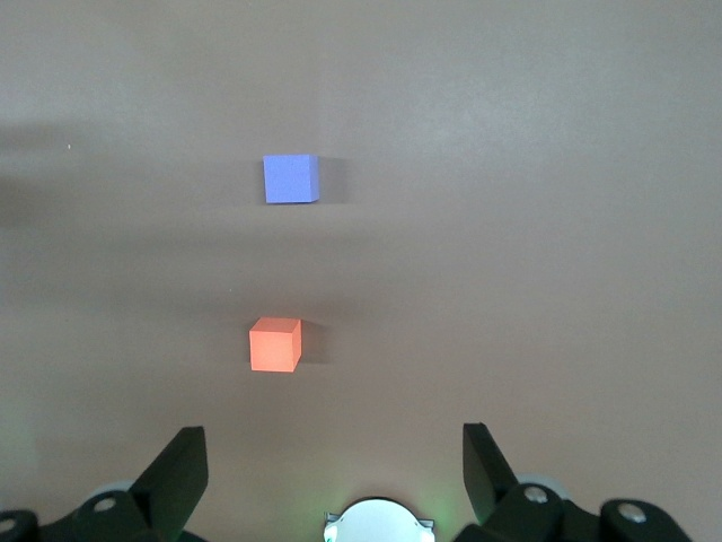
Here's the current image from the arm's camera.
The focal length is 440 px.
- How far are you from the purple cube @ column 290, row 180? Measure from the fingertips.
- Around 17.3 in, I'd say.
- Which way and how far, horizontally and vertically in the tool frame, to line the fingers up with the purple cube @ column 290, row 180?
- It's 3.1 in to the left and 5.2 in up.
